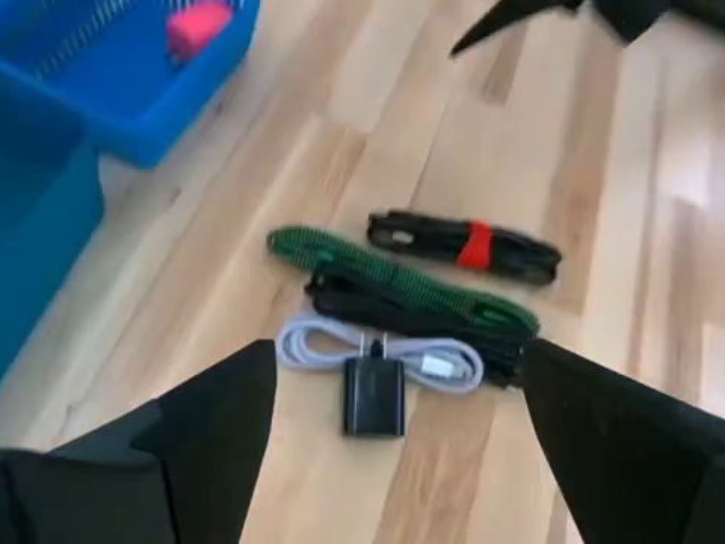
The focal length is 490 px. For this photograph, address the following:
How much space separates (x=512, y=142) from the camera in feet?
1.23

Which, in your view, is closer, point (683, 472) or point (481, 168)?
point (683, 472)

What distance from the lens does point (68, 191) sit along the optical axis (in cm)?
23.4

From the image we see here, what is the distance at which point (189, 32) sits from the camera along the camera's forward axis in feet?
1.02

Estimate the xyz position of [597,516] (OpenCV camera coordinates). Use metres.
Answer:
(0.039, 0.040, 0.080)

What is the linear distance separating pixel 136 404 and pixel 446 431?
167 mm

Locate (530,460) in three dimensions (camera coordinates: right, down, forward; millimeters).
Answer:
(96, 107, 277)

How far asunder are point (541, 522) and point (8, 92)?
13.89 inches

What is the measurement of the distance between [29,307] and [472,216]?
0.877ft

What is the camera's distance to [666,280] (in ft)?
1.15

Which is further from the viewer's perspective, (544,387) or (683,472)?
(544,387)

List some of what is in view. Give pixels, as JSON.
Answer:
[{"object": "white cable", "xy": [420, 352]}, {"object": "green cable", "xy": [401, 283]}]

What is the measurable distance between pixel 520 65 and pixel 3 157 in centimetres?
38.3

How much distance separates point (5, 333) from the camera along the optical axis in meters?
0.23

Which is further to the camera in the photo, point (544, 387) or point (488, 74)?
point (488, 74)

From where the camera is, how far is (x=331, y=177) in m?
0.33

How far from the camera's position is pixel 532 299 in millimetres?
321

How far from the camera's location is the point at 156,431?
6.4 cm
